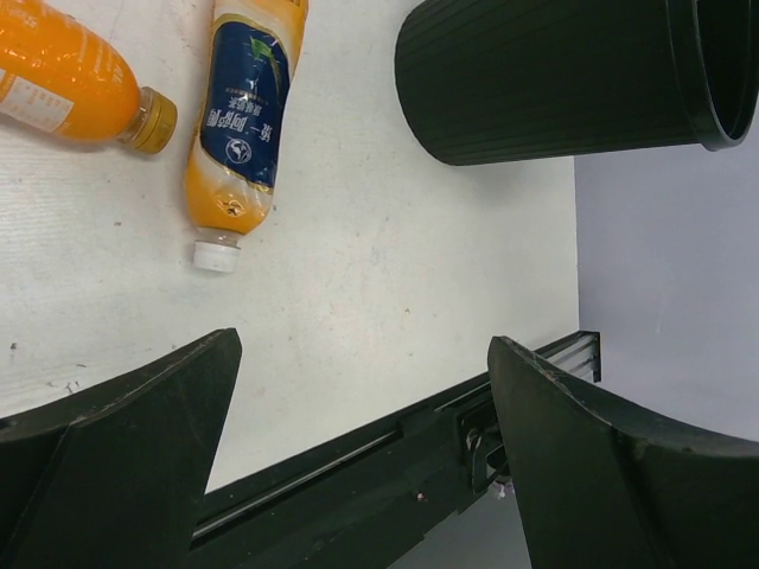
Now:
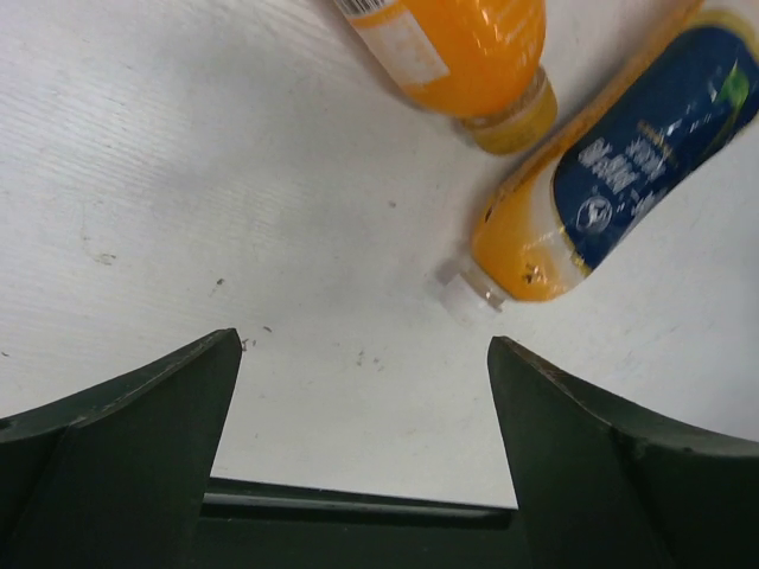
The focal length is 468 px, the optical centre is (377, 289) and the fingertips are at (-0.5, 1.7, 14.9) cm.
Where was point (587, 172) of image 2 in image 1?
[216, 129]
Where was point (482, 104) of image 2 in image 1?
[116, 118]
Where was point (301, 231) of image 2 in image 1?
[59, 274]
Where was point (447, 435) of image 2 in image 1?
[292, 379]
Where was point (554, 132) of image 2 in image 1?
[189, 123]
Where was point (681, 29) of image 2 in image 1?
[213, 34]
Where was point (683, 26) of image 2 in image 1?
[213, 32]
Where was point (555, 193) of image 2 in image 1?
[207, 150]
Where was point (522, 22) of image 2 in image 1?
[98, 57]
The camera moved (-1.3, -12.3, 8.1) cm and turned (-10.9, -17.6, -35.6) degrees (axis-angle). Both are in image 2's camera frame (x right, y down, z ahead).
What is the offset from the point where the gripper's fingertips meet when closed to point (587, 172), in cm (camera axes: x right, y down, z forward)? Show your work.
In image 1: (216, 129)
Lens distortion: small
With the camera's turn undone = (216, 129) rotated by (10.9, 17.6, 35.6) degrees = (508, 5)
Disparity in y = 5 - 172 = -167 px
Pixels from centre = 5 - 289 = -284 px
Depth = (focal length × move down - pixels from centre × move ahead) / disparity = (468 × (-12.3) - (-284) × 8.1) / (-167) = (-5756.4 - (-2300.4)) / (-167) = -3456 / (-167) = 20.7 cm
Right of the camera = (x - centre x) × depth / focal length = (587 - 377) × 20.7 / 468 = 9.3 cm
Down from the camera = (y - centre y) × depth / focal length = (172 - 289) × 20.7 / 468 = -5.2 cm
From the fingertips = (right, down, depth) - fingertips = (9.3, -5.2, 20.7) - (-0.5, 1.7, 14.9) = (9.8, -6.9, 5.8) cm
Is that point where the fingertips would close? no
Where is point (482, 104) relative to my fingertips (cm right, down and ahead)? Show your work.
In image 1: (116, 118)
Lens distortion: small
With the camera's turn undone = (116, 118) rotated by (10.9, 17.6, 35.6) degrees = (429, -54)
Disparity in y = -54 - 104 = -158 px
Pixels from centre = -54 - 289 = -343 px
Depth = (focal length × move down - pixels from centre × move ahead) / disparity = (468 × (-12.3) - (-343) × 8.1) / (-158) = (-5756.4 - (-2778.3)) / (-158) = -2978.1 / (-158) = 18.8 cm
Right of the camera = (x - centre x) × depth / focal length = (482 - 377) × 18.8 / 468 = 4.2 cm
Down from the camera = (y - centre y) × depth / focal length = (104 - 289) × 18.8 / 468 = -7.4 cm
From the fingertips = (right, down, depth) - fingertips = (4.2, -7.4, 18.8) - (-0.5, 1.7, 14.9) = (4.7, -9.1, 3.9) cm
Is that point where the fingertips would close? no
